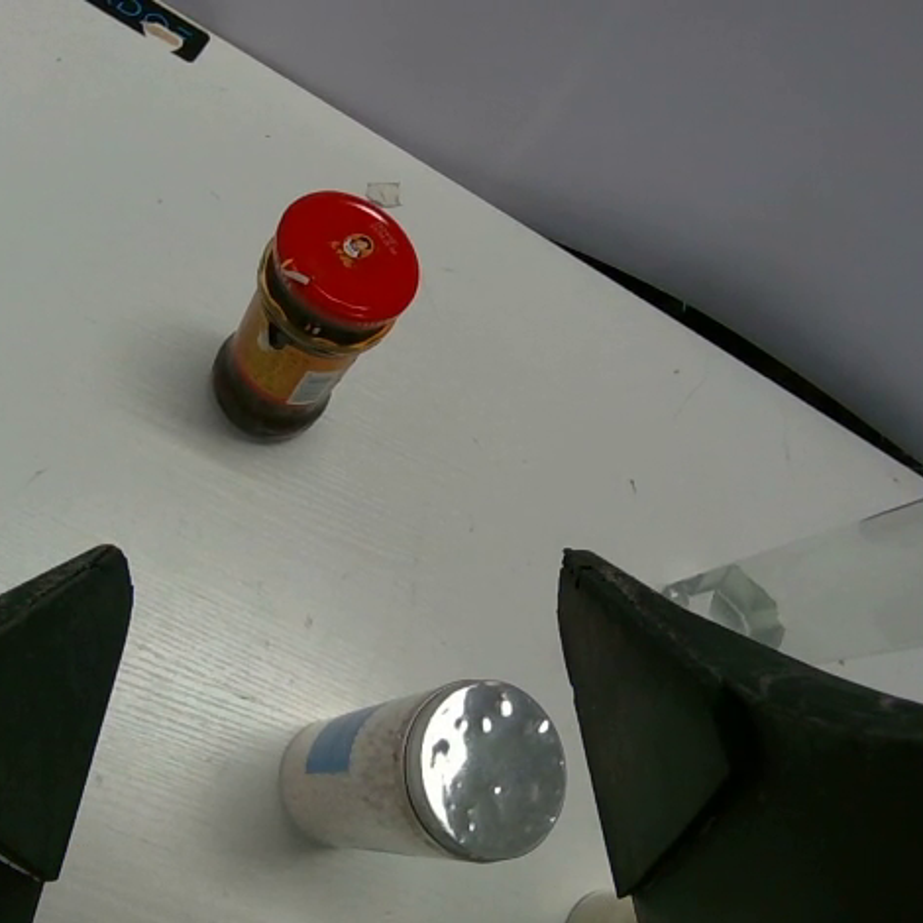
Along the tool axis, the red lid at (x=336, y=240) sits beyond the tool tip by 8 inches.
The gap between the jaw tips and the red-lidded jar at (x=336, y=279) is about 8 inches.
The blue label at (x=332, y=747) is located 8 inches from the end effector's fingertips.
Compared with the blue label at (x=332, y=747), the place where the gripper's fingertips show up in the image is higher.
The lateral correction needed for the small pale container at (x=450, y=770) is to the right.
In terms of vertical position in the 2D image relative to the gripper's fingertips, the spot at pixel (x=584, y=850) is further down.
